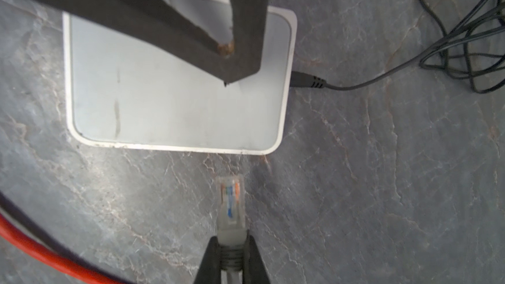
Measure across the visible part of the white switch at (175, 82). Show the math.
Actual span ≈ 10.6 cm
Opposite edges: (64, 86), (289, 79)
Span in pixels = √((289 - 64)² + (86 - 79)²) = 225 px
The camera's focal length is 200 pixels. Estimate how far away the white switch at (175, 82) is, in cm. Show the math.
Distance from the camera = focal length · actual span / span in pixels = 200 · 10.6 / 225 = 9.4 cm
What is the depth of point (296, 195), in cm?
14.1
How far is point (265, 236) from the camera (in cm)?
14.1
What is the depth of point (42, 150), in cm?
10.6
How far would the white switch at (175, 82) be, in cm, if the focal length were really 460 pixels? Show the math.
Distance from the camera = focal length · actual span / span in pixels = 460 · 10.6 / 225 = 21.7 cm
